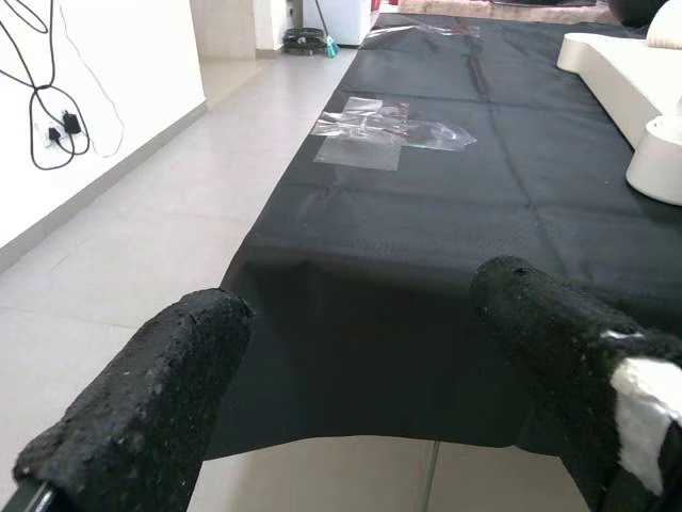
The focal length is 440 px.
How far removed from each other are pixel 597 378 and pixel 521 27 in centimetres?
85.0

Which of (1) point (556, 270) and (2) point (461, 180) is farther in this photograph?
(2) point (461, 180)

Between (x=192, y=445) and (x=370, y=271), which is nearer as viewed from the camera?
(x=192, y=445)

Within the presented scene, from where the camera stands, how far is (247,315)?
100 millimetres

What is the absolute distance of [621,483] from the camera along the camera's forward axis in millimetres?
60

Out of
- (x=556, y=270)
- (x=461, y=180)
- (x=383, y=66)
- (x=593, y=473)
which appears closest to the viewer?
(x=593, y=473)

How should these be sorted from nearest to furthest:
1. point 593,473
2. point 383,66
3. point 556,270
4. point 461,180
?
point 593,473, point 556,270, point 461,180, point 383,66

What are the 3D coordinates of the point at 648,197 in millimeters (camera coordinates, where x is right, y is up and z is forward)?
(189, 36, 271)

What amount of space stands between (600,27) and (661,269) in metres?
0.76

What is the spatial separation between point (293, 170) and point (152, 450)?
0.24 meters

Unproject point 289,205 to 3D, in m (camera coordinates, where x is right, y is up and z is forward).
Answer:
(-0.032, 0.029, 0.255)

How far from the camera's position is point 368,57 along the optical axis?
0.54 m

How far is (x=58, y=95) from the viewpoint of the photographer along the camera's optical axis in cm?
136.8

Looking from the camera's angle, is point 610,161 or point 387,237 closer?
point 387,237

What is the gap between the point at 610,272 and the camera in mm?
214

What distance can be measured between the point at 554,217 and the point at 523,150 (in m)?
0.09

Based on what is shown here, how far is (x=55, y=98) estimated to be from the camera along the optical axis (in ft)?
4.46

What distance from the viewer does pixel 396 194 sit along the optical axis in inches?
10.60

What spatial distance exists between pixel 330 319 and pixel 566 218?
0.15m

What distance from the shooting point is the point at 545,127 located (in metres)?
0.37

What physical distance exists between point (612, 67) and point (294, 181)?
34.0 centimetres

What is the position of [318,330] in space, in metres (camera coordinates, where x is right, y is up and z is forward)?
(-0.014, -0.040, 0.235)

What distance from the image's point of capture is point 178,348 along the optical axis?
7.0 centimetres
